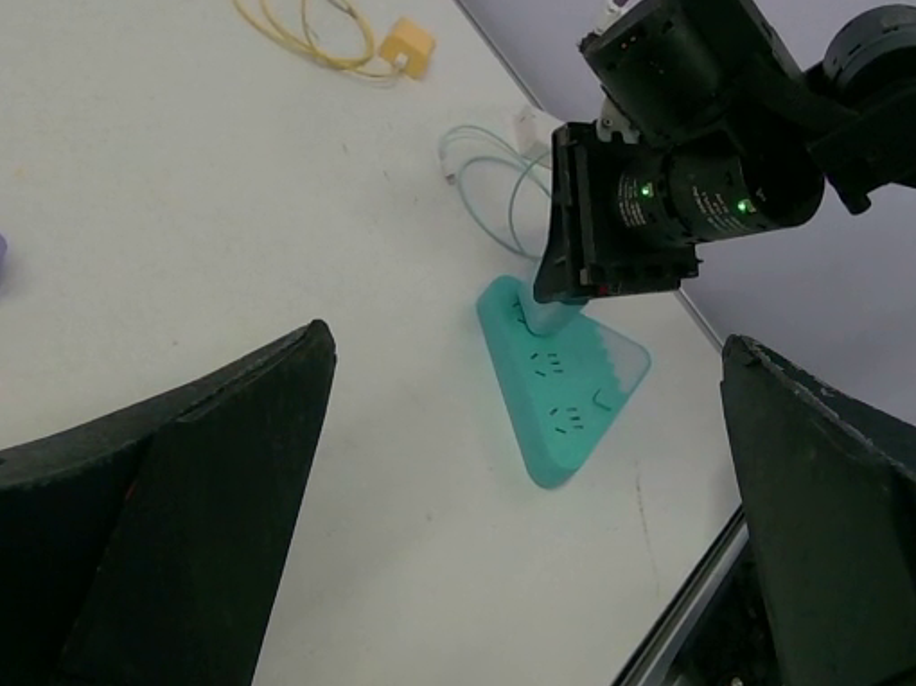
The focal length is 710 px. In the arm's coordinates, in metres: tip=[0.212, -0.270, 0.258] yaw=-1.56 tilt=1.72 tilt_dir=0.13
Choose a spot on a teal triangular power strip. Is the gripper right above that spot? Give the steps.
Teal triangular power strip: at (570, 379)
Where the gripper would land: (158, 681)
Error right in the image: about 0.173 m
Error up in the image: about 0.222 m
Image right, in the arm's axes = (cos(yaw), sin(yaw)) = (cos(-1.56), sin(-1.56)) = (0.011, -1.000)
Image up, in the arm's axes = (-sin(yaw), cos(yaw)) = (1.000, 0.011)
Move = error right * image right + error up * image up = 0.173 * (0.011, -1.000) + 0.222 * (1.000, 0.011) = (0.224, -0.171) m
Goal = tip + move = (0.212, -0.270) + (0.224, -0.171) = (0.436, -0.441) m
Length of the move = sqrt(0.224^2 + (-0.171)^2) = 0.282 m
Lined up (within 0.02 m)? 0.282 >= 0.02, so no
